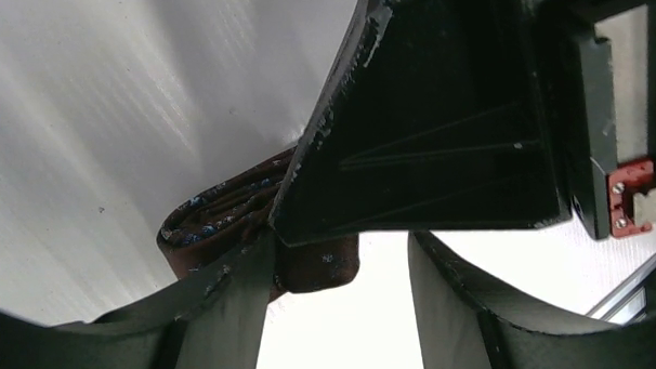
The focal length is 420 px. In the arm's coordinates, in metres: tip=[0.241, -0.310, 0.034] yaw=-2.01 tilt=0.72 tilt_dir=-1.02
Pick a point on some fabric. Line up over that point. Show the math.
Fabric: pixel (226, 216)
Going straight down, the gripper lands at: (333, 238)
Error right in the image ≈ -0.035 m
Error up in the image ≈ 0.012 m
Image right, in the arm's axes = (cos(yaw), sin(yaw)) = (cos(-2.01), sin(-2.01)) = (-0.425, -0.905)
Image up, in the arm's axes = (-sin(yaw), cos(yaw)) = (0.905, -0.425)
Move = error right × image right + error up × image up = -0.035 × (-0.425, -0.905) + 0.012 × (0.905, -0.425) = (0.026, 0.027) m
Target = tip + move = (0.241, -0.310) + (0.026, 0.027) = (0.267, -0.283) m
Distance to move = √(0.026² + 0.027²) = 0.037 m
Lined up to begin with (within 0.02 m)? 0.037 ≥ 0.02, so no
